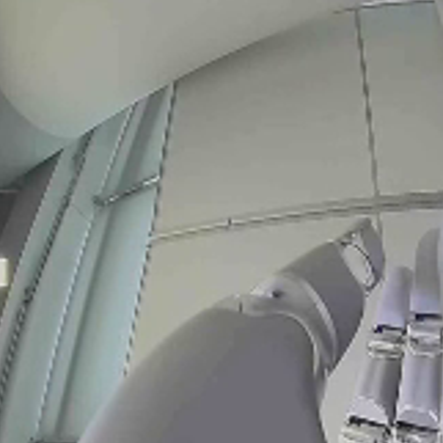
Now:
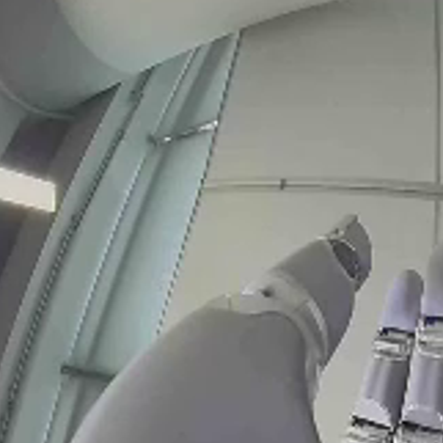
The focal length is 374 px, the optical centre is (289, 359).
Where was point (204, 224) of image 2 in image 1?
[157, 276]
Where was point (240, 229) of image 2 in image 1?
[192, 275]
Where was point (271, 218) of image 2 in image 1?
[221, 259]
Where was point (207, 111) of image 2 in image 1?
[150, 165]
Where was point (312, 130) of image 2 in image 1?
[252, 168]
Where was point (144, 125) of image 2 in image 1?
[89, 188]
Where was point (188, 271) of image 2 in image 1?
[146, 324]
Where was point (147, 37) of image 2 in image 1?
[84, 100]
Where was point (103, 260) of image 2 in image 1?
[60, 328]
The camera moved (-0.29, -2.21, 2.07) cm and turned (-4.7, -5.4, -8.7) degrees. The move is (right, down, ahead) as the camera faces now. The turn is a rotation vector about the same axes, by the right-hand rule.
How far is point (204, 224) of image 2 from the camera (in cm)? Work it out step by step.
Same point in image 1: (157, 276)
Lens distortion: too large to triangulate
Depth ~ 147.2 cm
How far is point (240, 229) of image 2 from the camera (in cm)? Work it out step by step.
Same point in image 1: (192, 275)
Lens distortion: too large to triangulate
Depth ~ 140.4 cm
